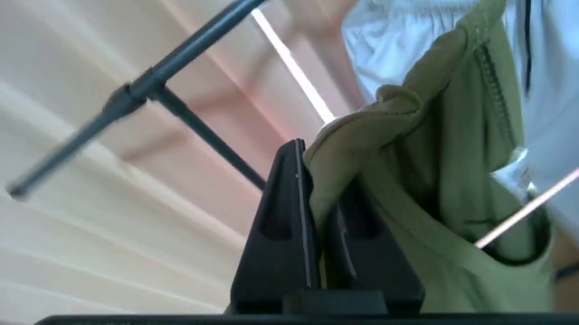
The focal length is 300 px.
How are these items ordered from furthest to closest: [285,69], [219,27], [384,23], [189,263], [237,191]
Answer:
[189,263] > [237,191] > [285,69] > [384,23] > [219,27]

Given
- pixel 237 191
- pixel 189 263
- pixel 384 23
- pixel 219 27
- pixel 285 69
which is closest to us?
pixel 219 27

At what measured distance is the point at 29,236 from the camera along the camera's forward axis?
2.332 feet

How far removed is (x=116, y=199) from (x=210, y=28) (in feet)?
1.906

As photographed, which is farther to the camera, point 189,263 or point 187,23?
point 189,263

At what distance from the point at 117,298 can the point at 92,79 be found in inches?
28.56

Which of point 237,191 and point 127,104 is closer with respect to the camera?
point 127,104

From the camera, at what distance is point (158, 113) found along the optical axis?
2.063ft

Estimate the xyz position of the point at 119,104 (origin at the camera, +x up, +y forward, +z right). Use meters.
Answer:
(0.073, 0.370, -0.206)

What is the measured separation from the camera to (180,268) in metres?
0.969

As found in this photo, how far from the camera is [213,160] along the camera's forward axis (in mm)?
743

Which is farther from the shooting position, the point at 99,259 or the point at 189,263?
the point at 189,263

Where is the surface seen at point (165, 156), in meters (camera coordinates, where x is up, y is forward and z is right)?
(0.013, 0.659, -0.267)

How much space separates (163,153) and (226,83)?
0.687 ft

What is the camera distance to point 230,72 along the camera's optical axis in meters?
0.602

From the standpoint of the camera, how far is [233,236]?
2.960 ft

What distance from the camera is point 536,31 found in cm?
34.7

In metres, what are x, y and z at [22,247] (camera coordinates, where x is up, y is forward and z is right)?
(-0.207, 0.711, -0.632)

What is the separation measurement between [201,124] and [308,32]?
24.7cm

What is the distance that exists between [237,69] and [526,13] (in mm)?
451

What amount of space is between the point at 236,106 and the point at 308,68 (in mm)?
182

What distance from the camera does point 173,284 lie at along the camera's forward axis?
3.290 feet

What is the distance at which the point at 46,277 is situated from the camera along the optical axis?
0.774m
